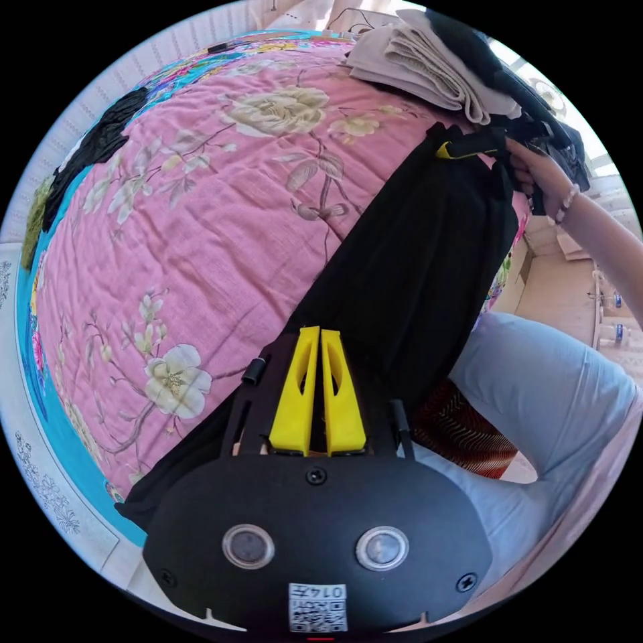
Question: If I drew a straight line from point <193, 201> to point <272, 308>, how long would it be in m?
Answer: 0.215

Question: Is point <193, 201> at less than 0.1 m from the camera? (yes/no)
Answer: no

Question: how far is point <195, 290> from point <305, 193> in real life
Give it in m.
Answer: 0.192

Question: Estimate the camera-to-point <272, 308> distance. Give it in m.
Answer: 0.216

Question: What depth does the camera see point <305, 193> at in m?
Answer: 0.217

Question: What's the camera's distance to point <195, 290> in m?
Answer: 0.203

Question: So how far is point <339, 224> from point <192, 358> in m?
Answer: 0.255

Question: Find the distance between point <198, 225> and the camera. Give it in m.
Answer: 0.205

